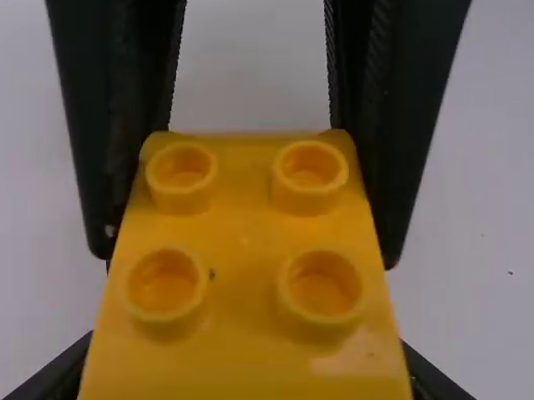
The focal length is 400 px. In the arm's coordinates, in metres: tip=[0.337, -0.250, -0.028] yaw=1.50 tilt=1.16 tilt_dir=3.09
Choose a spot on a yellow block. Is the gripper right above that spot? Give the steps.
Yellow block: at (247, 329)
Spot straight below the gripper: (236, 351)
Gap right in the image ≈ 0.004 m
Gap up in the image ≈ -0.013 m, ignoring height (the point only appears above the landing spot because of the viewpoint)
Image right, in the arm's axes = (cos(yaw), sin(yaw)) = (cos(1.50), sin(1.50)) = (0.071, 0.997)
Image up, in the arm's axes = (-sin(yaw), cos(yaw)) = (-0.997, 0.071)
Move = gap right * image right + gap up * image up = 0.004 * (0.071, 0.997) + (-0.013) * (-0.997, 0.071) = (0.013, 0.003) m
Goal = tip + move = (0.337, -0.250) + (0.013, 0.003) = (0.350, -0.247) m
Length of the move = sqrt(0.013^2 + 0.003^2) = 0.013 m
Lined up (within 0.02 m)? 0.013 < 0.02, so yes
